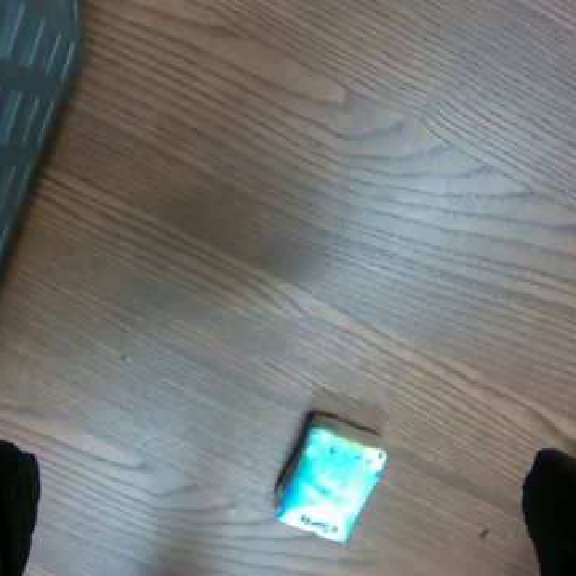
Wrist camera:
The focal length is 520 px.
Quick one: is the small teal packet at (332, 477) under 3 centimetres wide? Nope.
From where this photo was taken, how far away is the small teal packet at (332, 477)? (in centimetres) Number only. 34
